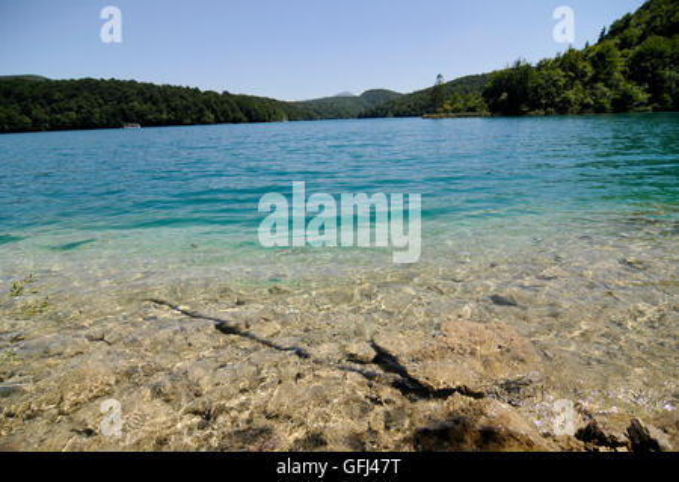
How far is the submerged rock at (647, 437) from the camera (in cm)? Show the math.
Edge pixels: (627, 435), (668, 435)
True span: about 27.8 cm
Span in pixels = 668 - 627 = 41 px
Focal length: about 340 px
Distance = focal length * true span / span in pixels = 340 * 27.8 / 41 = 230.5 cm
